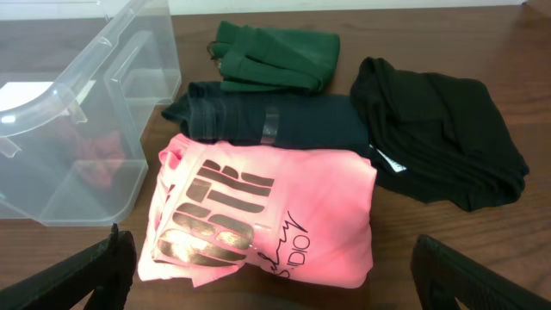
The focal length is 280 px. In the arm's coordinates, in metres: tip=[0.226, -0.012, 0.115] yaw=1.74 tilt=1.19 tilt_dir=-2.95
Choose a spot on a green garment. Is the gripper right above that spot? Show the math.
Green garment: at (276, 59)
Spot straight below the gripper: below the image
Offset right in the image ≈ -0.001 m
Offset up in the image ≈ 0.269 m
Image right, in the arm's axes = (cos(yaw), sin(yaw)) = (cos(1.74), sin(1.74)) = (-0.168, 0.986)
Image up, in the arm's axes = (-sin(yaw), cos(yaw)) = (-0.986, -0.168)
Move = offset right * image right + offset up * image up = -0.001 * (-0.168, 0.986) + 0.269 * (-0.986, -0.168) = (-0.265, -0.046) m
Target = tip + move = (0.226, -0.012) + (-0.265, -0.046) = (-0.039, -0.058) m
Distance to move = sqrt((-0.265)^2 + (-0.046)^2) = 0.269 m
Lined up (within 0.02 m)? 0.269 >= 0.02, so no
